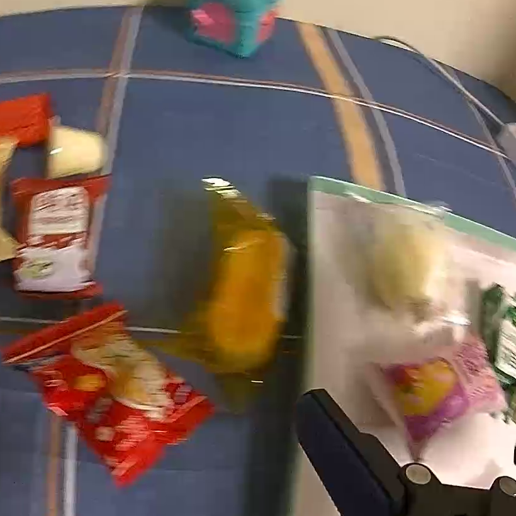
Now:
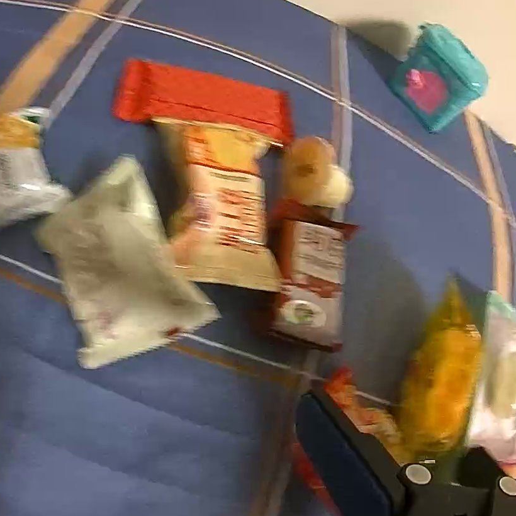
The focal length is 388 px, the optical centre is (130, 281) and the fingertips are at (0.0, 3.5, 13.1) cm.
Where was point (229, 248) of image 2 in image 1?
out of view
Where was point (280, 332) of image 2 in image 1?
[29, 290]
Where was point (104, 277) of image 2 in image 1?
out of view
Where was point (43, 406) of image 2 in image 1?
out of view
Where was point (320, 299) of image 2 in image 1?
[56, 251]
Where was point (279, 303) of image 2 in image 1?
[17, 266]
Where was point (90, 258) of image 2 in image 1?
out of view
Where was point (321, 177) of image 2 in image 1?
[53, 149]
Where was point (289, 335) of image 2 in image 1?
[37, 290]
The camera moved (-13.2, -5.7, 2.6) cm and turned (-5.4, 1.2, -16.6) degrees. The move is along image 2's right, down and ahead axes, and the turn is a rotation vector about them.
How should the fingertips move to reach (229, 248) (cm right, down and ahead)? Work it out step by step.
In image 1: out of view, so can't triangulate
Depth ≈ 17.6 cm
Right of the camera = (x − centre x) × depth / focal length = (229 − 130) × 17.6 / 388 = 4.5 cm
Down from the camera = (y − centre y) × depth / focal length = (248 − 281) × 17.6 / 388 = -1.5 cm
Offset = (right, down, depth) − fingertips = (4.5, -1.5, 17.6) − (0.0, 3.5, 13.1) = (4.5, -5.0, 4.5) cm
Between the fingers? no
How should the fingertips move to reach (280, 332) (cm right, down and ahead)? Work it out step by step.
In image 1: (29, 290)
Lens distortion: small
Corrected for the turn = (29, 290) rotated by (5.4, -1.2, 16.6) degrees = (27, 223)
Parallax in x = 27 − 280 = -253 px
Pixels from centre = 27 − 130 = -103 px
Depth = (focal length × move right − pixels from centre × move ahead) / parallax = (388 × (-13.2) − (-103) × 2.6) / (-253) = (-5121.6 − (-267.8)) / (-253) = -4853.8 / (-253) = 19.2 cm
Right of the camera ≈ 7.9 cm
Down from the camera ≈ 2.7 cm
Offset = (right, down, depth) − fingertips = (7.9, 2.7, 19.2) − (0.0, 3.5, 13.1) = (7.9, -0.8, 6.1) cm
Between the fingers? no
